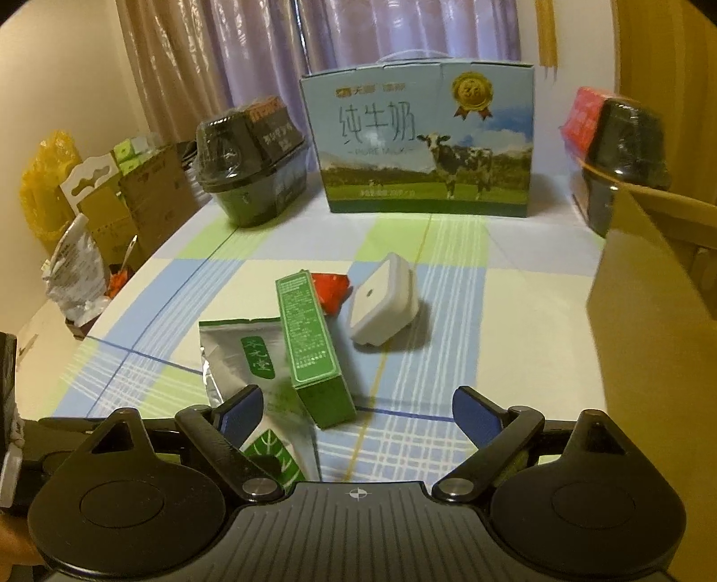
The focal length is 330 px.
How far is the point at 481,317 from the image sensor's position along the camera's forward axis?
0.283 meters

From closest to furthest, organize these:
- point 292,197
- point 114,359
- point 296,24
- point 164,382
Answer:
point 164,382
point 114,359
point 292,197
point 296,24

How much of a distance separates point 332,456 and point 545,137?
1.026 metres

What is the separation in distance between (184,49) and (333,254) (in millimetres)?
1559

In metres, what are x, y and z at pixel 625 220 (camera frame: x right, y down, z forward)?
(0.190, -0.063, 0.174)

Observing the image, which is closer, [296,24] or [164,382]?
[164,382]

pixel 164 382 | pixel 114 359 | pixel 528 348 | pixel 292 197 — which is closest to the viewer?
pixel 528 348

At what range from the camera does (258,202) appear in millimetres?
446

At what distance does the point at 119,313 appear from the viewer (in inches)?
15.16

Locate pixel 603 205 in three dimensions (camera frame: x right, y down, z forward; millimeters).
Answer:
(295, -124, 305)

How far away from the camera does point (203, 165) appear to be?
1.305ft

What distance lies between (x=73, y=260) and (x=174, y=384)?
0.942 m

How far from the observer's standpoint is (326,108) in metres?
0.354

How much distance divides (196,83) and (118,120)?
56.0 centimetres

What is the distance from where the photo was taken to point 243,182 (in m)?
0.410

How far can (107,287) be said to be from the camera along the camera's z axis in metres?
0.900

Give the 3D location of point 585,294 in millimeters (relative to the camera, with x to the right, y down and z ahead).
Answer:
(228, -16, 278)

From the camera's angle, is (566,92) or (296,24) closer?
(566,92)

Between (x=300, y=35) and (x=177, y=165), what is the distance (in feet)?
2.376

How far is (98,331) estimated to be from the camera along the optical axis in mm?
364

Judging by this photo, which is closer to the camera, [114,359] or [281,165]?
[114,359]

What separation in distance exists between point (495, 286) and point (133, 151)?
4.541 ft

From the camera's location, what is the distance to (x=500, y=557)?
38 millimetres
